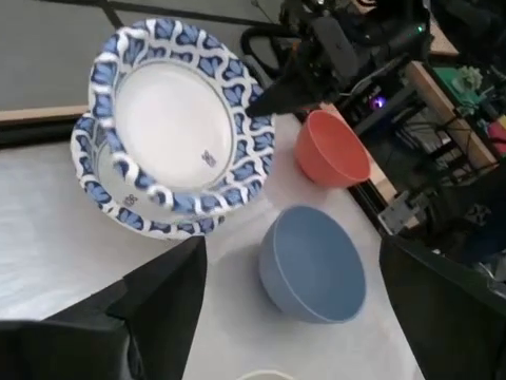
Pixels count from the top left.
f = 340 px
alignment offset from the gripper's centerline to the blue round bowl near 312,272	right by 6 cm / down by 22 cm
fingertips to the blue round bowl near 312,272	39 cm
